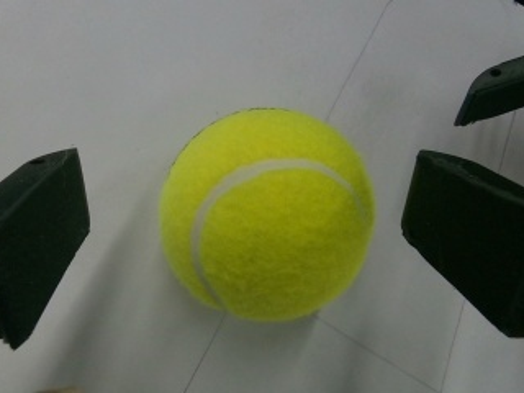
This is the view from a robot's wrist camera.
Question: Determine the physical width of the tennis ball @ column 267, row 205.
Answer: Somewhere near 5.7 centimeters.

